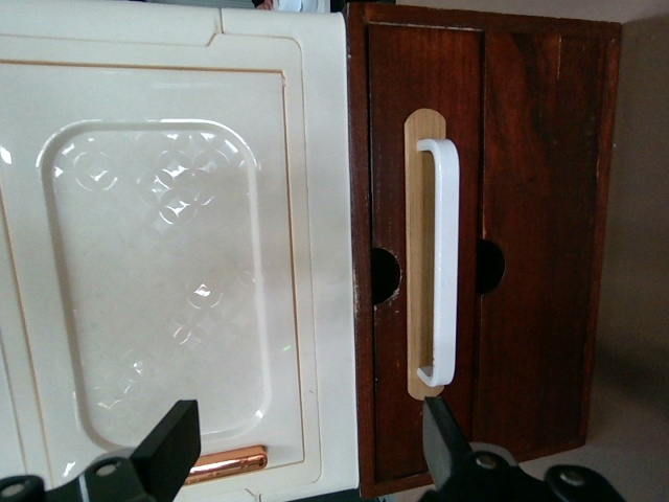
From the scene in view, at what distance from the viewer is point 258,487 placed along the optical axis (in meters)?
0.295

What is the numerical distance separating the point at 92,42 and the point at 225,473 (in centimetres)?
27.9

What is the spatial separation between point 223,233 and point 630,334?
30.4 cm

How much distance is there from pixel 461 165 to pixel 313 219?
11.1cm

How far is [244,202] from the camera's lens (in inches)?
10.01

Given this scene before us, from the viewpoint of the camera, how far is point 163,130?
0.236 metres

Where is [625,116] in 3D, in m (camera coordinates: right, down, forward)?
(0.210, -0.102, 0.293)

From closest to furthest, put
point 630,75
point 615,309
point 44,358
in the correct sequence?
point 44,358 < point 630,75 < point 615,309

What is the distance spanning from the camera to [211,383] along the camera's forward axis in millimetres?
274

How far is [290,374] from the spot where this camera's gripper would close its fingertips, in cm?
12.7

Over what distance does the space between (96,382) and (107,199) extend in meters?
0.117

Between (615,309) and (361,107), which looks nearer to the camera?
(361,107)

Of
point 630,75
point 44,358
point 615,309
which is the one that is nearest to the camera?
point 44,358

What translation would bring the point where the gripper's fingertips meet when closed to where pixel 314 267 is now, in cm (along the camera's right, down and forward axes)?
(-0.4, -4.5, 10.9)

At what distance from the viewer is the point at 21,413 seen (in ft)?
0.815

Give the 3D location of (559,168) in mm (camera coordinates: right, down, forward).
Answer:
(165, -65, 299)

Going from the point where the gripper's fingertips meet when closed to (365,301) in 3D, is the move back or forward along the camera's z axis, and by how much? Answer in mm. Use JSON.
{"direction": "forward", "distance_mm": 120}

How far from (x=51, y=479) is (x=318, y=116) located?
0.289 meters

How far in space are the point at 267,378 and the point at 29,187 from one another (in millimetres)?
183

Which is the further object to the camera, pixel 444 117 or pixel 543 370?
pixel 543 370

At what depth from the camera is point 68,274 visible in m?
0.239

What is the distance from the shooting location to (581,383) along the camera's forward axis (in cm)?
34.7

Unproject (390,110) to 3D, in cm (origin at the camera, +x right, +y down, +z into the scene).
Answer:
(3.4, -9.5, 26.3)

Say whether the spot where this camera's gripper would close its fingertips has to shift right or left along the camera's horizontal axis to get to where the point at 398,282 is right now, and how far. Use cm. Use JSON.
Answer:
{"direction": "right", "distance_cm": 5.6}

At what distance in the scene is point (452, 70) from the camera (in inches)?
10.55

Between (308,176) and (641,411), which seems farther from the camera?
(641,411)

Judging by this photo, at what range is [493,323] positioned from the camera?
1.021ft
